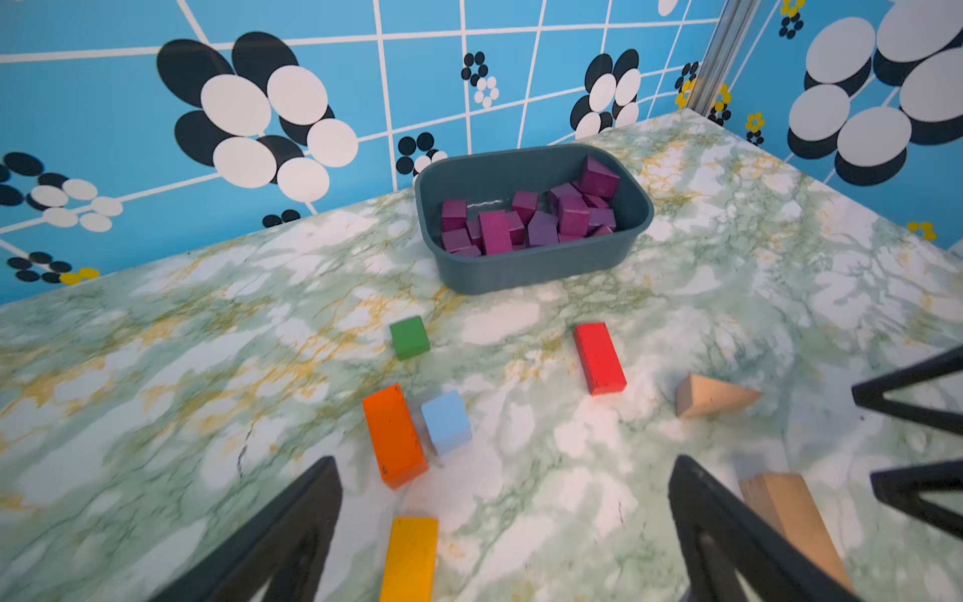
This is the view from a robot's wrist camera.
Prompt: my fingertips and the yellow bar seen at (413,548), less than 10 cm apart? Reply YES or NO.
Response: NO

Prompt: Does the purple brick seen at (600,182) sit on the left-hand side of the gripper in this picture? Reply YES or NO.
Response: NO

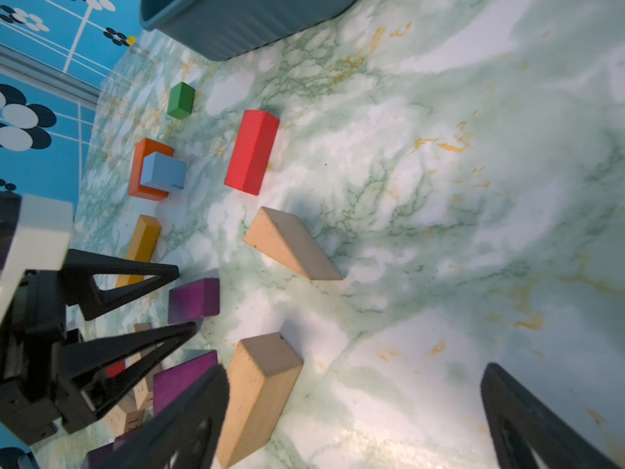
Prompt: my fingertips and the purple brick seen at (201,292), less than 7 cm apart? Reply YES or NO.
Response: NO

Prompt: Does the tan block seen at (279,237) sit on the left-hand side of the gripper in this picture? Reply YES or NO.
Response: YES

